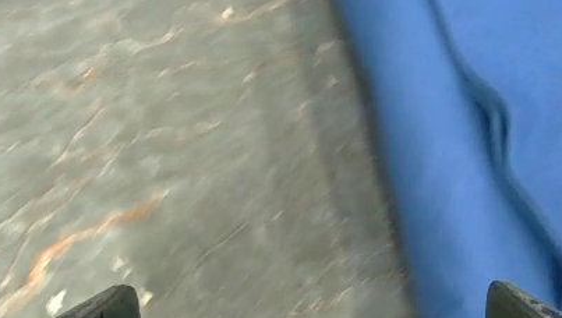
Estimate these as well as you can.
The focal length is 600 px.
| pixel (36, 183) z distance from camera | 35 cm. |
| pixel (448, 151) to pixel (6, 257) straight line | 25 cm. |
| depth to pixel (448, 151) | 31 cm. |
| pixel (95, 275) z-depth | 34 cm. |
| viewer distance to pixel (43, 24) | 38 cm. |
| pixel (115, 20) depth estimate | 39 cm. |
